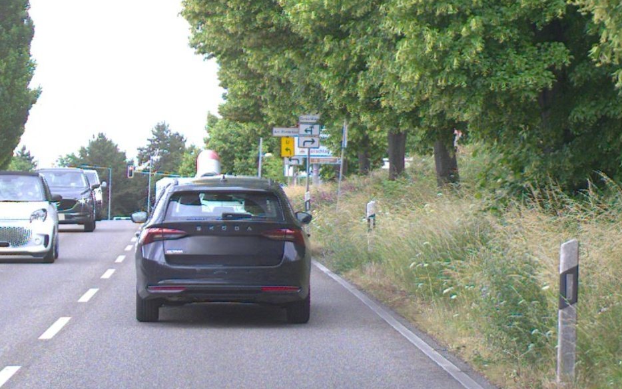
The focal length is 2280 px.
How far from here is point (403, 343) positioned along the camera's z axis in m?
20.9

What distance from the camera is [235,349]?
1997 centimetres

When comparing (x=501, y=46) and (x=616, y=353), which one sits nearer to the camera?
(x=616, y=353)

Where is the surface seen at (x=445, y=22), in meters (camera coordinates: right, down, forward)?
(1.51, -1.91, 25.59)

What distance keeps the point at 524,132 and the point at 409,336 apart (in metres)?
9.22

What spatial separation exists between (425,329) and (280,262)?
6.60ft

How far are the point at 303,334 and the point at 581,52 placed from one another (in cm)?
557

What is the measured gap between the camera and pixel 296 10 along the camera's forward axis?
4171 centimetres

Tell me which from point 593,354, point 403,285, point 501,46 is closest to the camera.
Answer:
point 593,354

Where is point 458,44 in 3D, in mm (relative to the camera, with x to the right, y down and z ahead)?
(1612, -1624, 24986)

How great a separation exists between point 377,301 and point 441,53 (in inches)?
143

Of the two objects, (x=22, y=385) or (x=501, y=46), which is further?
(x=501, y=46)

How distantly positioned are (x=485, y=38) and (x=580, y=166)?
7.73 feet

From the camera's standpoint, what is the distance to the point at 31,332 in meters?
21.7

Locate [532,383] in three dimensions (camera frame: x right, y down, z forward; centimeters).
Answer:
(157, 133, 1622)

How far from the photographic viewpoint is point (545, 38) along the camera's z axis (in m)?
25.5

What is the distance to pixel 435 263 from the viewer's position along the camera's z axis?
1197 inches

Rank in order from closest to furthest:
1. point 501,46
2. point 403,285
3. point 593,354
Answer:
point 593,354 → point 501,46 → point 403,285

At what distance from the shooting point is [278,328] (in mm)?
22204

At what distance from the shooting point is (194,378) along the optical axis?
1711cm

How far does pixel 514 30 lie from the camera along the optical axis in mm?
25200

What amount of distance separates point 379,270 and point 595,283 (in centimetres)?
1694

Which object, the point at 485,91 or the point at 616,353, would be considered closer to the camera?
the point at 616,353
